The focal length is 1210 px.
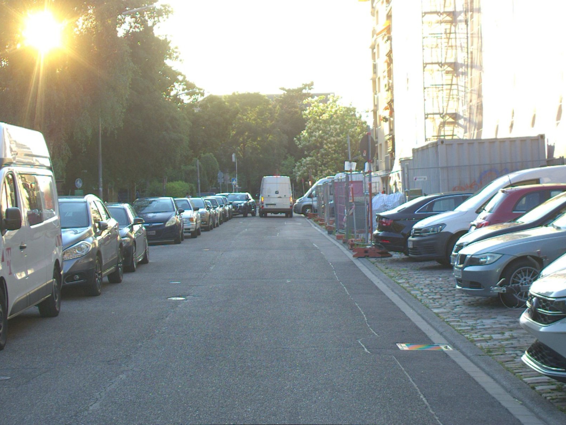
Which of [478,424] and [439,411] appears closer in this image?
[478,424]

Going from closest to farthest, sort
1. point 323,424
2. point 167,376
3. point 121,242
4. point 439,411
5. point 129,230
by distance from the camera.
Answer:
1. point 323,424
2. point 439,411
3. point 167,376
4. point 121,242
5. point 129,230

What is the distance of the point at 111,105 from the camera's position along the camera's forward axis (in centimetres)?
4558

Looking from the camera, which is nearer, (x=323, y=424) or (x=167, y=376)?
(x=323, y=424)

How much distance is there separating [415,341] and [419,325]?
166 cm

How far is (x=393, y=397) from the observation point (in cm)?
938

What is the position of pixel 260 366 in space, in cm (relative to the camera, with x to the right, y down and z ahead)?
(-21, 138, 1096)

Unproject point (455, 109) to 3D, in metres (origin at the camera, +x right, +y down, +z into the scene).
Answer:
(6.87, -4.07, 48.21)

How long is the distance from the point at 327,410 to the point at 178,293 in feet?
34.5

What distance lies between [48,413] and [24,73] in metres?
37.1

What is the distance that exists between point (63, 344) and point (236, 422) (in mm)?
5007

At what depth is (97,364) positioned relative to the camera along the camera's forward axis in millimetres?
11226

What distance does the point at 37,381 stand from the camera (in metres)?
10.0

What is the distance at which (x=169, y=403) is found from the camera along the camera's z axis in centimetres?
894

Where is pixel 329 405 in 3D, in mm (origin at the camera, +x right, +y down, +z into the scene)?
(346, 1428, 9033)

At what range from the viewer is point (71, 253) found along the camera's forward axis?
16.2 m

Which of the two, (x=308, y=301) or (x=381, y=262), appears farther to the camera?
(x=381, y=262)

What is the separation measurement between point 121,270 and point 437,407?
38.9 ft

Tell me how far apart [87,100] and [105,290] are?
25.5 m

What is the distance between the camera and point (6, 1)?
46085mm

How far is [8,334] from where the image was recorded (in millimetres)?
12135

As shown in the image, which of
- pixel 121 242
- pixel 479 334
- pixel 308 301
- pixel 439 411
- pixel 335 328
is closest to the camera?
pixel 439 411

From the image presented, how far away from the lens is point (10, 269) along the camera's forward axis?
12.3 m
